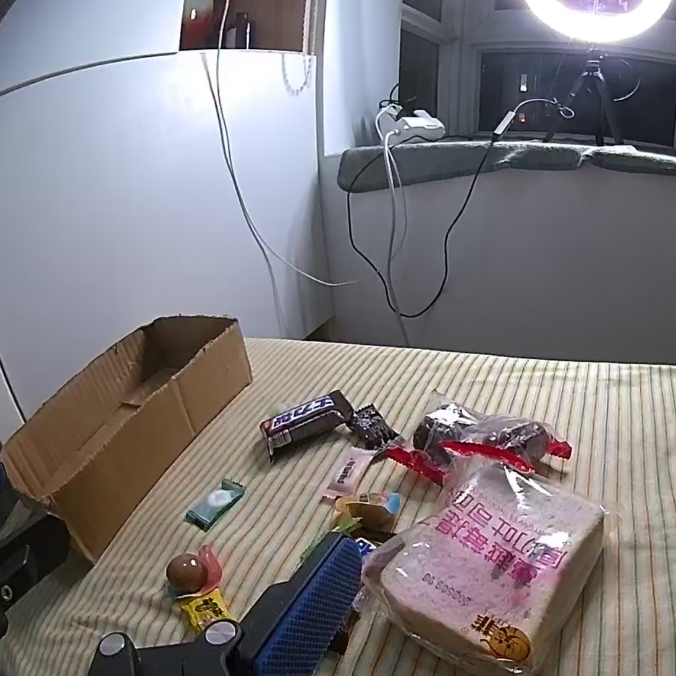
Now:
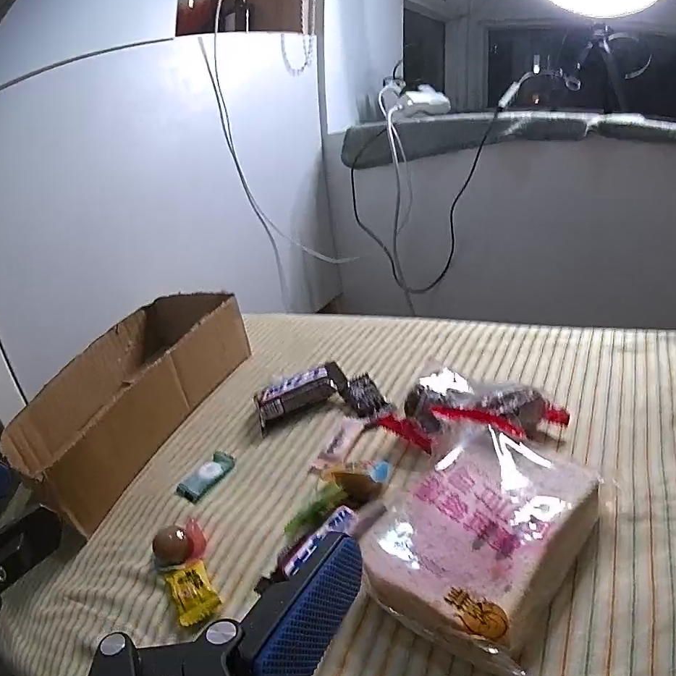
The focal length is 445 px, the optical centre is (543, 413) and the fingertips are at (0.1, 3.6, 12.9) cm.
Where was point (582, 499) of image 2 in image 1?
[590, 530]
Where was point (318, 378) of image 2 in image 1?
[324, 407]
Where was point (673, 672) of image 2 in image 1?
out of view
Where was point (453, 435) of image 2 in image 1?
[465, 469]
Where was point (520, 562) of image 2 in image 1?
[537, 590]
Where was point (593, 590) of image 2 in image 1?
[600, 614]
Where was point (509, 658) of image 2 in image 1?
out of view
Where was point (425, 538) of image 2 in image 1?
[446, 569]
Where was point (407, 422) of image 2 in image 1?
[416, 454]
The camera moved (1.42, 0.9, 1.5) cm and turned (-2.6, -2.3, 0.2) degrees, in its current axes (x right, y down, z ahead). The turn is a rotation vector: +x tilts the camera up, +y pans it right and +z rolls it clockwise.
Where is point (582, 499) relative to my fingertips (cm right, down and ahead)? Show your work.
In image 1: (590, 530)
Lens distortion: small
With the camera's turn undone = (590, 530) rotated by (2.6, 2.3, -0.2) degrees = (608, 509)
Disparity in x = 608 - 582 = 26 px
Pixels from centre = 608 - 543 = 65 px
Depth = (focal length * move right - pixels from centre * move ahead) / disparity = (445 * 1.42 - 65 * 1.5) / 26 = (631.9 - 97.5) / 26 = 534.4 / 26 = 20.6 cm
Right of the camera = (x - centre x) * depth / focal length = (582 - 543) * 20.6 / 445 = 1.8 cm
Down from the camera = (y - centre y) * depth / focal length = (499 - 413) * 20.6 / 445 = 4.0 cm
From the fingertips = (right, down, depth) - fingertips = (1.8, 4.0, 20.6) - (0.1, 3.6, 12.9) = (1.7, 0.4, 7.7) cm
If I closed now, would that point be between the fingertips? no
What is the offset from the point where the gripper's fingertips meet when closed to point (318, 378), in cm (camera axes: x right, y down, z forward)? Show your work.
In image 1: (324, 407)
Lens distortion: too large to triangulate
Estimated depth: about 29.8 cm
Right of the camera: about -16.7 cm
Down from the camera: about -2.6 cm
From the fingertips = (right, down, depth) - fingertips = (-16.7, -2.6, 29.8) - (0.1, 3.6, 12.9) = (-16.8, -6.2, 16.9) cm
If I closed now, would that point be between the fingertips? no
